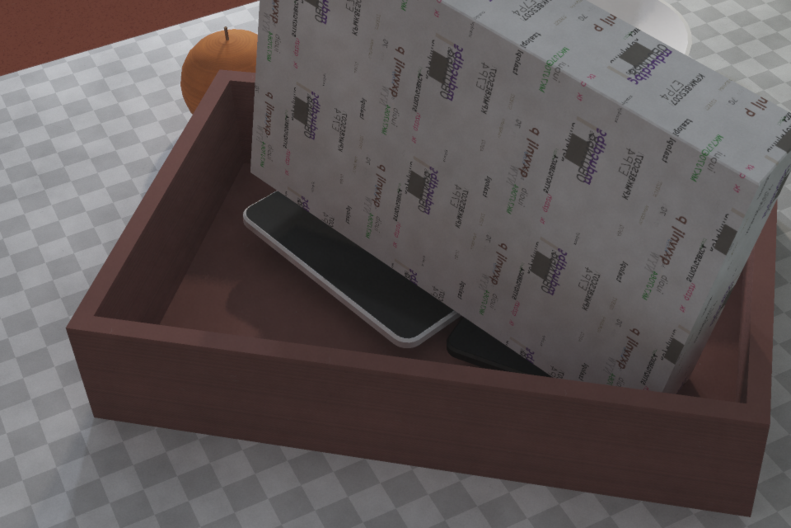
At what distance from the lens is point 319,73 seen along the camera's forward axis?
0.730m

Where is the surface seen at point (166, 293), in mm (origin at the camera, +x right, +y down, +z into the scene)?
(-147, 19, 825)

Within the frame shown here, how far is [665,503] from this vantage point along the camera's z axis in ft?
2.292

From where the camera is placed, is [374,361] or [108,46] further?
[108,46]

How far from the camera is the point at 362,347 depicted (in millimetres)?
795

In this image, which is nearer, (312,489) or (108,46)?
(312,489)

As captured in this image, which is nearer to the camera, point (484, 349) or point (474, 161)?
point (474, 161)

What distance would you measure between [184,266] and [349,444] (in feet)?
0.637

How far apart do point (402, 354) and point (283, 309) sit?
8.8 centimetres

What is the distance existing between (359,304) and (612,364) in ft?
0.544

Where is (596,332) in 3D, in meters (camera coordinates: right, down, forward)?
(0.110, 0.037, 0.703)

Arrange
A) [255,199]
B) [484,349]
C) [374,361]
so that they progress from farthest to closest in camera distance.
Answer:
[255,199], [484,349], [374,361]

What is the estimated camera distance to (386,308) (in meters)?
0.790

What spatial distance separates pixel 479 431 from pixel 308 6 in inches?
9.78

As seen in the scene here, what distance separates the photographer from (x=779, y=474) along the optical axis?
710mm

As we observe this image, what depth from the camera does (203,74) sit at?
0.926 m

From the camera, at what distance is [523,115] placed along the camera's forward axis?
25.48 inches

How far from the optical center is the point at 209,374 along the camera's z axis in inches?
28.20

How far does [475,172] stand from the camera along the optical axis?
693 millimetres

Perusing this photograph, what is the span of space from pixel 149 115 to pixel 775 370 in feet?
1.670

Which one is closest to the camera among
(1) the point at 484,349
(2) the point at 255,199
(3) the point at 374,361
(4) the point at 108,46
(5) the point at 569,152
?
(5) the point at 569,152

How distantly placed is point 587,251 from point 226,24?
52.4 centimetres

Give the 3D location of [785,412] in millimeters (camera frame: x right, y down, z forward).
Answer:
(224, 85, 742)
